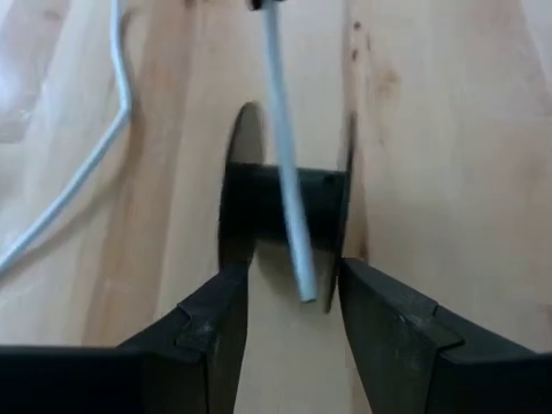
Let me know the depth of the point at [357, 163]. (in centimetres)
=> Roughly 17.2 cm.
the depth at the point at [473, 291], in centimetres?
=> The point at [473, 291] sits about 14.6 cm away.
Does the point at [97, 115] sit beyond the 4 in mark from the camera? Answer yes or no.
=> yes
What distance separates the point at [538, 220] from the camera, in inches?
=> The point at [538, 220] sits about 6.1 in away.
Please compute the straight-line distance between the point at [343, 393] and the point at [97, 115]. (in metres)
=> They're about 0.177 m apart.
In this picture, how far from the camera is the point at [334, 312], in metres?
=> Looks like 0.146 m.
